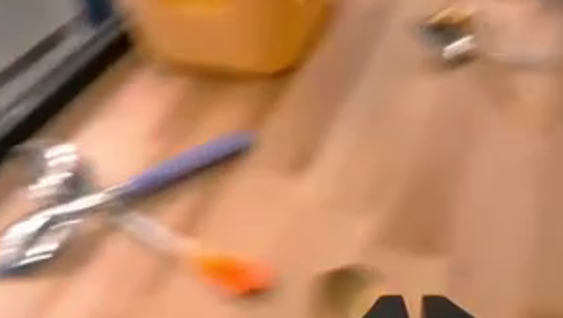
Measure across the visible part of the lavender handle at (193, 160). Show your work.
True size ≈ 9.0 cm
Opposite edges: (117, 195), (252, 134)
Size in pixels = √((252 - 117)² + (195 - 134)²) = 148 px
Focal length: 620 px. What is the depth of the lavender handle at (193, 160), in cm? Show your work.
Depth = focal length × true size / size in pixels = 620 × 9.0 / 148 = 37.7 cm
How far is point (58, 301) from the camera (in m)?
0.305
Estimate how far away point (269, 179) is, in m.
0.373
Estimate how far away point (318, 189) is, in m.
0.367
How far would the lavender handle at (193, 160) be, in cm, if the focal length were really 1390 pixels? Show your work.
Depth = focal length × true size / size in pixels = 1390 × 9.0 / 148 = 84.5 cm
